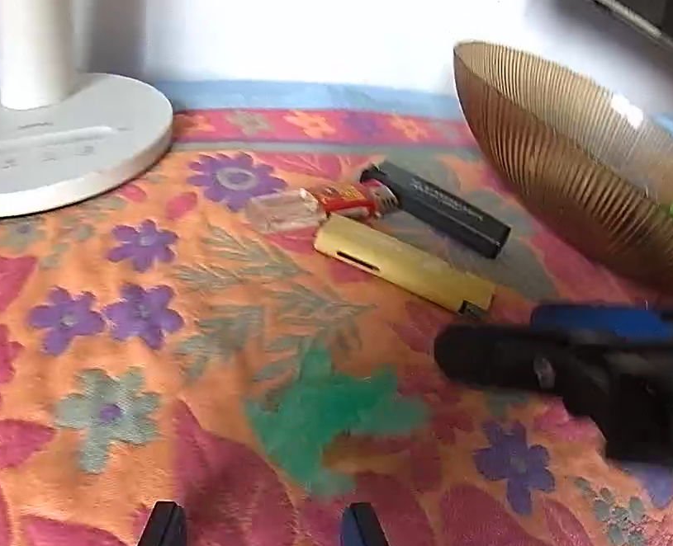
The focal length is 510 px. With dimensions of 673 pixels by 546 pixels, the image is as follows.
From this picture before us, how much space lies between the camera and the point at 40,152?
0.216m

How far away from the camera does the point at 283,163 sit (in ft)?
0.893

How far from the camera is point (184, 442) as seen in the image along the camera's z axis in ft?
0.442

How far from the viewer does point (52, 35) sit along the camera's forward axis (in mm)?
233

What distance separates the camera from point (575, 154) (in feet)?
0.711

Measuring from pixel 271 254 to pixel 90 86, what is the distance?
0.182 metres

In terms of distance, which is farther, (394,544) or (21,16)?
(21,16)

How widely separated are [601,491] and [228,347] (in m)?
0.147

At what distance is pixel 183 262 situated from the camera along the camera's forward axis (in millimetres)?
193

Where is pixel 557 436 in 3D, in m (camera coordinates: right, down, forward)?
(0.086, 0.057, 0.173)

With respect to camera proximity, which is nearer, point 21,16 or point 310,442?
point 310,442

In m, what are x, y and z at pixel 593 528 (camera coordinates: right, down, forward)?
(0.094, 0.082, 0.145)

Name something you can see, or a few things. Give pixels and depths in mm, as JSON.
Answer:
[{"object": "ribbed amber bowl", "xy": [596, 199], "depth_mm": 223}, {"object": "yellow bar", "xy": [404, 266], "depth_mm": 212}, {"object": "black bar", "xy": [439, 209], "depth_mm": 253}, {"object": "red lighter", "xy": [344, 200], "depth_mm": 238}]

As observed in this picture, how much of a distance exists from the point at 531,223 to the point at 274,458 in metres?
0.223

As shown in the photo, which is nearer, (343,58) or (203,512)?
(203,512)

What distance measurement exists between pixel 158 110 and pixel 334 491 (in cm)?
22.4

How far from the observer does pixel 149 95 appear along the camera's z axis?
27.9cm

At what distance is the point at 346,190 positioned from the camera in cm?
24.8
